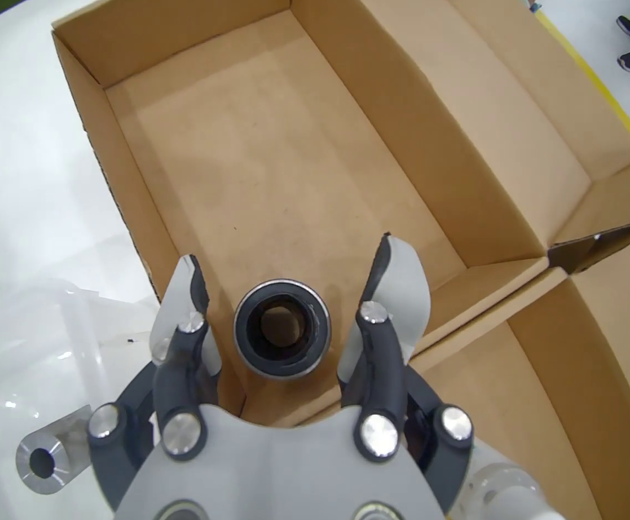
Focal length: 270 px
Tell me how far into the scene pixel <70, 203> sits, measured from the camera.
=> The depth is 20 cm.
Depth to the cylinder located at <42, 460>, please.
=> Roughly 13 cm.
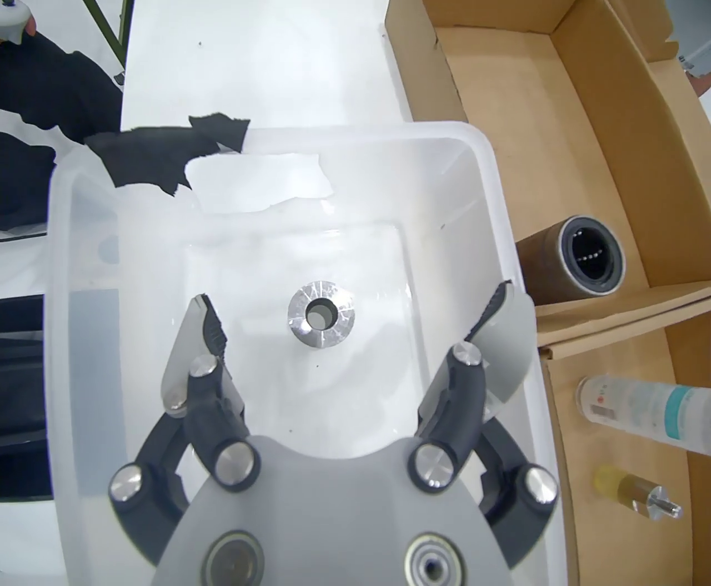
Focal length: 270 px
Tell me how far into the scene pixel <245, 175> sits, measured from the camera.
=> The depth is 14 cm.
Depth to pixel <307, 315>, please.
=> Roughly 15 cm.
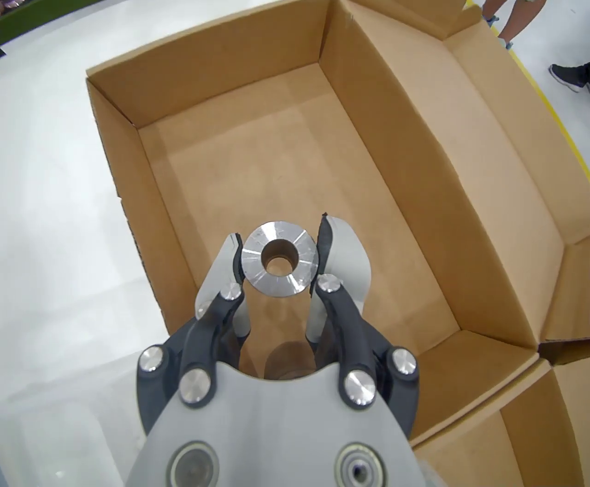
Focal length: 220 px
Tell me how far into the scene pixel <379, 271> sits, measured from the camera.
=> The depth is 20 cm.
Depth to pixel <117, 390>, please.
=> Roughly 18 cm.
